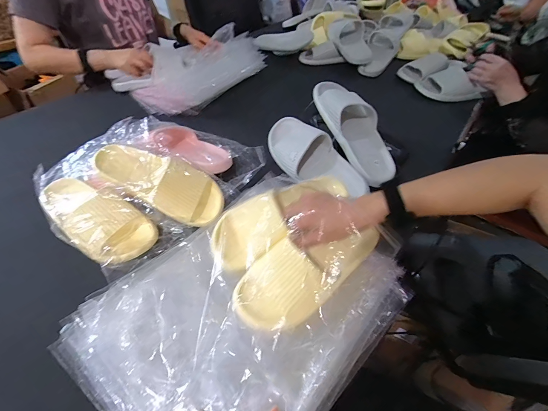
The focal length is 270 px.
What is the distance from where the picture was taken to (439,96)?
0.903 meters

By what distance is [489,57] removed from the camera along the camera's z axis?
0.849 metres

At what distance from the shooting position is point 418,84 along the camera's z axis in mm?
922

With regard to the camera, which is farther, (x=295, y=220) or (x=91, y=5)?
(x=91, y=5)

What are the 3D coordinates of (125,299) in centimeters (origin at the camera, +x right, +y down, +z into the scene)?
(-20.4, 12.9, 37.6)

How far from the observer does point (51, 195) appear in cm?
51.0

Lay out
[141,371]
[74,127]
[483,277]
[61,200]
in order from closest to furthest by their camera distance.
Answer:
1. [141,371]
2. [61,200]
3. [483,277]
4. [74,127]

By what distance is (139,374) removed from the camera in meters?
0.335

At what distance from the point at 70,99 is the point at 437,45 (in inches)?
58.48

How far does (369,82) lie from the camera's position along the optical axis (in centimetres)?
101.9

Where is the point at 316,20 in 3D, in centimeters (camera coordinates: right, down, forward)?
(18.9, -82.6, 122.2)

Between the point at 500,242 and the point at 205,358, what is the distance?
914 millimetres

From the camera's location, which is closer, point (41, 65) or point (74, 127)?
point (41, 65)

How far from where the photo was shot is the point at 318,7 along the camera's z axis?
1347mm

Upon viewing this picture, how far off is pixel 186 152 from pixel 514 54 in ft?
4.041

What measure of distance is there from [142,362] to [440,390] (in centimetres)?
97.3

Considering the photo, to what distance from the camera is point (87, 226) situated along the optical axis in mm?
444

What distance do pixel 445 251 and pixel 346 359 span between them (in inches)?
26.56

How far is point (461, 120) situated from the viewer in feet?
2.990

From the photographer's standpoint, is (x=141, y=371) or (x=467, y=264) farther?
(x=467, y=264)

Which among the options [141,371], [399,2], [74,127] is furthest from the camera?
[399,2]

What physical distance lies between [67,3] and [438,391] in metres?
1.697

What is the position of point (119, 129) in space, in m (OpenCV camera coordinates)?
(-0.308, -0.151, 0.547)
